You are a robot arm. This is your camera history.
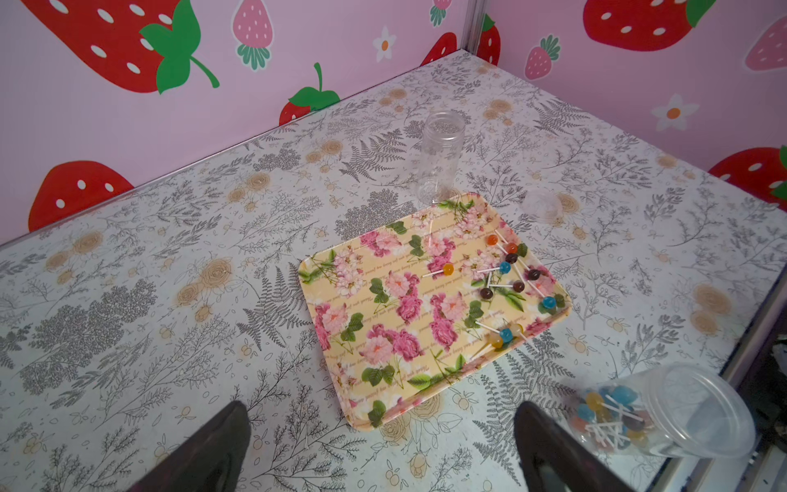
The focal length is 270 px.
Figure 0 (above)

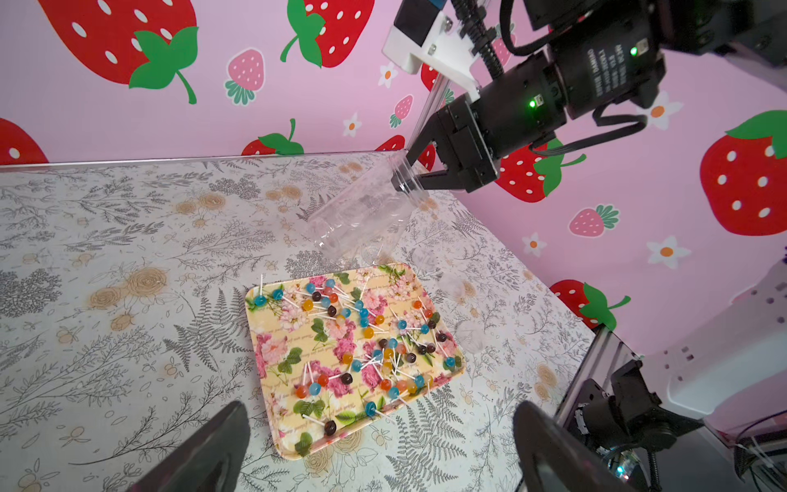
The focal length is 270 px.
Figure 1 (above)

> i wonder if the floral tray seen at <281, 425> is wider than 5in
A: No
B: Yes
B: Yes
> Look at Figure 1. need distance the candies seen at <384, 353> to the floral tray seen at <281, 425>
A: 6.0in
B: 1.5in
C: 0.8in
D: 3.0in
A: 6.0in
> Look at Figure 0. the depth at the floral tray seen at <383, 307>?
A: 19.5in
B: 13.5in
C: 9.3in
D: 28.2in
B: 13.5in
